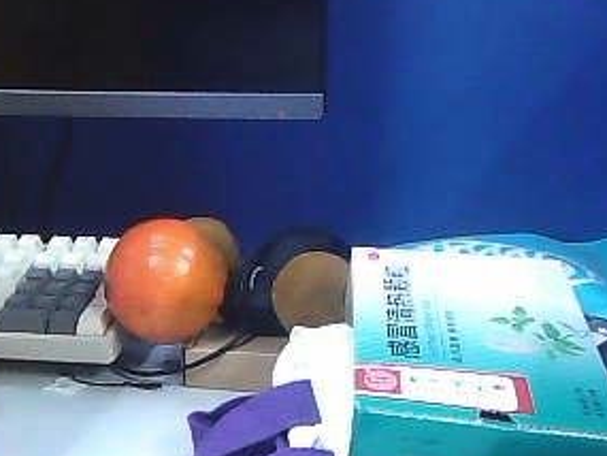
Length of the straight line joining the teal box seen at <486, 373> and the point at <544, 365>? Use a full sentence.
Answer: The teal box seen at <486, 373> and the point at <544, 365> sit about 27 millimetres from each other.
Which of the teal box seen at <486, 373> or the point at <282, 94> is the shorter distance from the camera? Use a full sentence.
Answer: Between the teal box seen at <486, 373> and the point at <282, 94>, the lens is nearest to the teal box seen at <486, 373>.
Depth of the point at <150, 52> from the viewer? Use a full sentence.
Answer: Along the camera's viewing axis, the point at <150, 52> is 593 millimetres out.
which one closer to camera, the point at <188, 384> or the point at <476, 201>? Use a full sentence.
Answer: Of the point at <188, 384> and the point at <476, 201>, the camera is closer to the point at <188, 384>.
